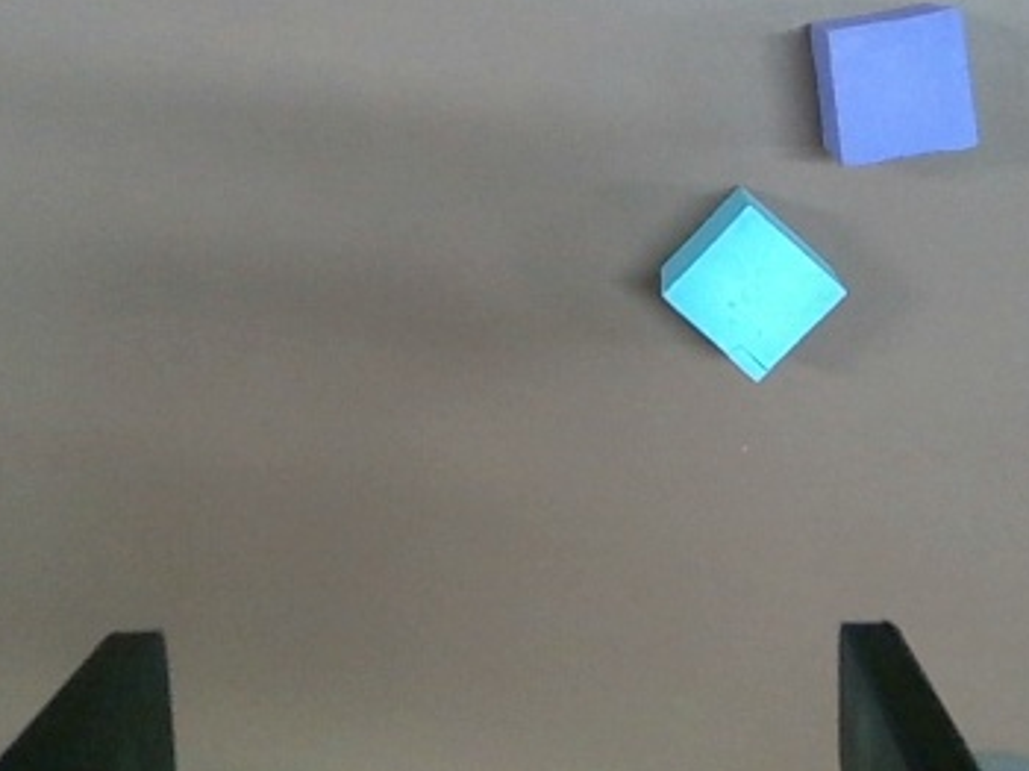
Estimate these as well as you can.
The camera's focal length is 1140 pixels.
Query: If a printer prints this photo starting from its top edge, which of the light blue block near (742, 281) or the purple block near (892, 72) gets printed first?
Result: the purple block
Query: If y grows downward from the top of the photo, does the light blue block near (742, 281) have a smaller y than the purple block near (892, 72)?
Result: no
